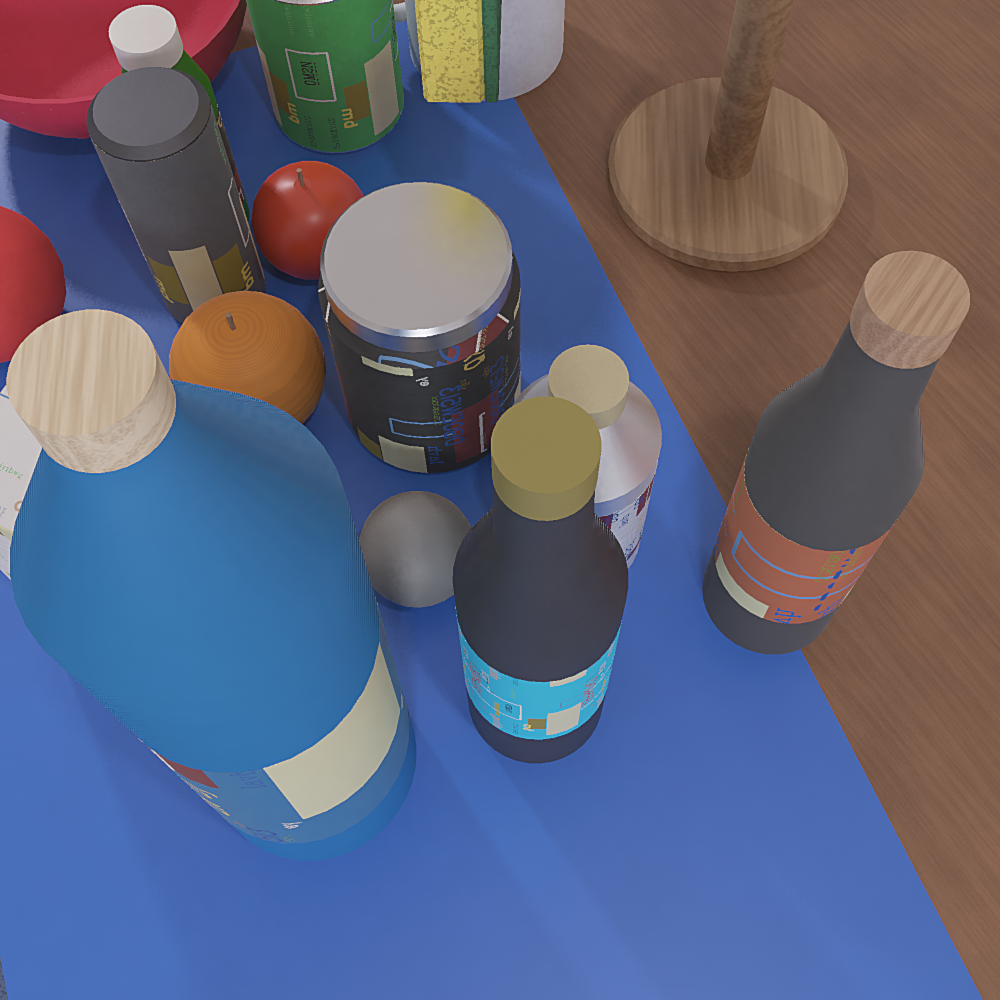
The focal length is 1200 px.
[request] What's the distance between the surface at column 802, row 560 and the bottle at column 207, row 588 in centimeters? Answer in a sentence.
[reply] It's about 24.7 centimeters.
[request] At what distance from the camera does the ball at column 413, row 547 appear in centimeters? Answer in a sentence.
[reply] I'd estimate 51.0 centimeters.
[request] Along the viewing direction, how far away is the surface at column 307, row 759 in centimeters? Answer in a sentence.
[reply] Its depth is about 37.3 centimeters.
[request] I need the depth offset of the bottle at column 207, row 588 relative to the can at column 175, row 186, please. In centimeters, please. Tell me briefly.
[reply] Roughly -24.2 centimeters.
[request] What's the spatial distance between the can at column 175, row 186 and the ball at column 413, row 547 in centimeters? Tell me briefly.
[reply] Roughly 18.8 centimeters.
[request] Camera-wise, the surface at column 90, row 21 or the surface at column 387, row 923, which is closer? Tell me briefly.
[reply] Closer: the surface at column 387, row 923
